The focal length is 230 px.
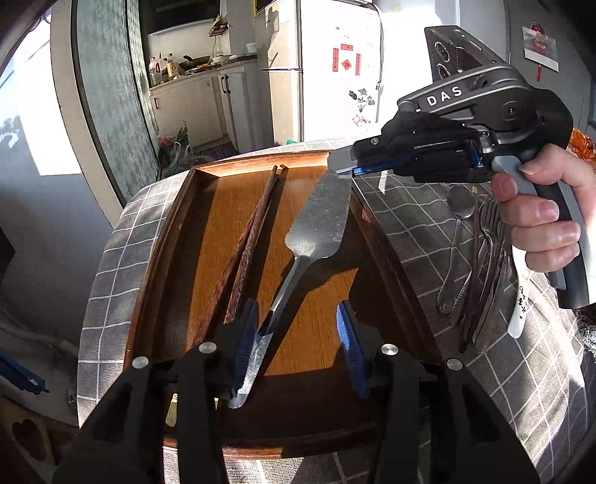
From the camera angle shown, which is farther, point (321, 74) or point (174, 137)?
point (174, 137)

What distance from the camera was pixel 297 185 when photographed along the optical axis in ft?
0.765

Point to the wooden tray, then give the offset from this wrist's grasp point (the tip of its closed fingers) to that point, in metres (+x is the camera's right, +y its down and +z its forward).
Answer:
(175, 238), offset (-0.104, -0.042, 0.047)

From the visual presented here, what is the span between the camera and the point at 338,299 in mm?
141

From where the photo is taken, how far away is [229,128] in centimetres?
164.0

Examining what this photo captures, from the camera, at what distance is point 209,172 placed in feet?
0.819

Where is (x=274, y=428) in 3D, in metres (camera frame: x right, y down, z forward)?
(-0.011, 0.090, 0.086)

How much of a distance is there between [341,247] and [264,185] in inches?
4.49

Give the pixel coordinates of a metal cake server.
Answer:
(322,219)

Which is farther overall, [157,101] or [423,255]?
[157,101]

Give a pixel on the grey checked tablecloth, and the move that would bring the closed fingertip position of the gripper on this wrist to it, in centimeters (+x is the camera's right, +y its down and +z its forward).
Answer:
(421,238), offset (11.4, -4.2, 5.6)

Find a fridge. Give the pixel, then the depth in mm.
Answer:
(335, 67), 624 mm

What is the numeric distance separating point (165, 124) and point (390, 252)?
78.54 inches

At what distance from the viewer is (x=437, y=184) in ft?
0.814

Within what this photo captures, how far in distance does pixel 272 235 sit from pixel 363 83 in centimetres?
87.0

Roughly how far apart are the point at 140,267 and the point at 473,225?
34.0cm

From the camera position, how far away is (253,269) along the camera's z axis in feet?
0.525

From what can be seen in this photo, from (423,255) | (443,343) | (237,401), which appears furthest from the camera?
(423,255)

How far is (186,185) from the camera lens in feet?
0.713

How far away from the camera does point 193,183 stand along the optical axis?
0.230 metres

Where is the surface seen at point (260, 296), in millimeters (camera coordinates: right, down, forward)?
(-23, 32, 145)

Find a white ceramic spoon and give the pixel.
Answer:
(519, 305)
